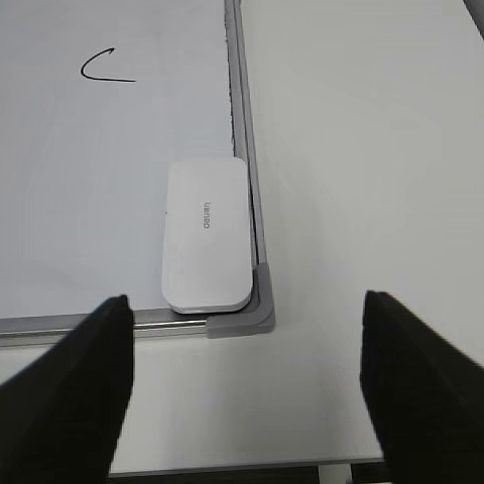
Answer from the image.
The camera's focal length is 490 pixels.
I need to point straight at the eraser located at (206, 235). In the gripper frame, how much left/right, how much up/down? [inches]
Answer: 1.0 left / 3.2 down
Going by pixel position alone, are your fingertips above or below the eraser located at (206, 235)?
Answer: below
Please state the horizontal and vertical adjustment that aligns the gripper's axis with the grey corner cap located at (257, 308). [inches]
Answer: 0.4 right / 4.4 down
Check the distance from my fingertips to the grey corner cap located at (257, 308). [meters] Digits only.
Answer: 0.207
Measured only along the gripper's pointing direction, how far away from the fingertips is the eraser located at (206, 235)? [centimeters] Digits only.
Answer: 22.1
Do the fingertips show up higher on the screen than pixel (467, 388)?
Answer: yes
